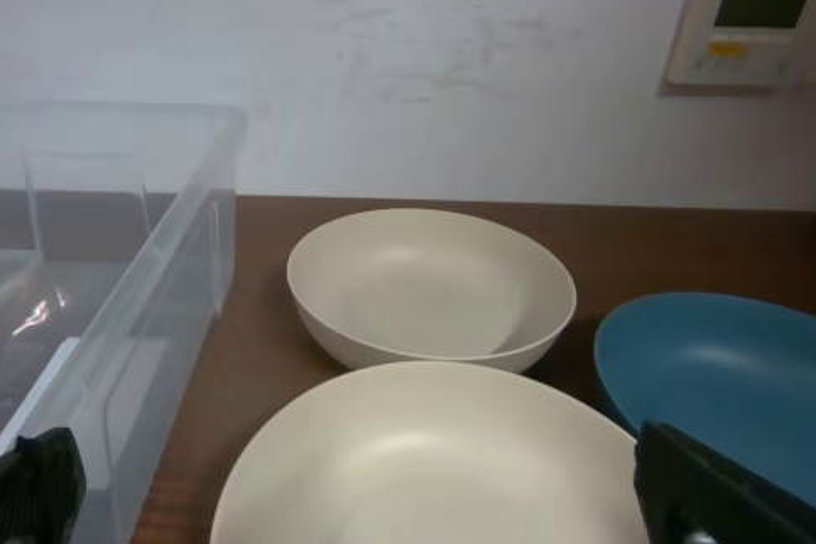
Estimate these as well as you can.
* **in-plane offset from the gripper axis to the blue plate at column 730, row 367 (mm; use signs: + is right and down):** (264, 154)
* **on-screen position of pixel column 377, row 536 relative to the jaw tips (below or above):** below
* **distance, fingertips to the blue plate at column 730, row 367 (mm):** 387
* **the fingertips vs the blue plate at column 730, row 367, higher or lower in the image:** lower
